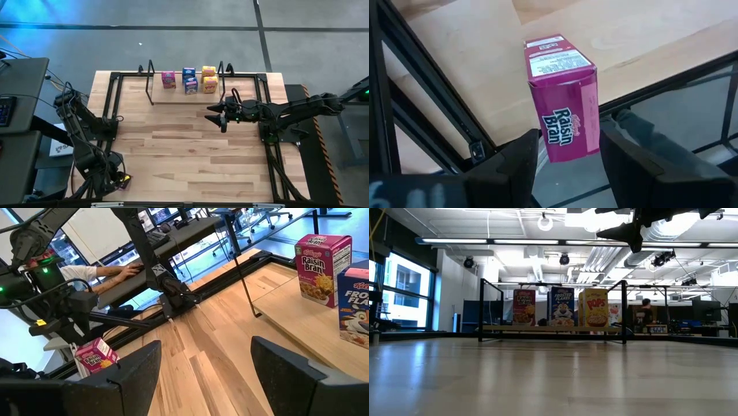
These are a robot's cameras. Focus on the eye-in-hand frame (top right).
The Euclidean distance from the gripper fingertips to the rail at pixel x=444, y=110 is 0.189 metres.
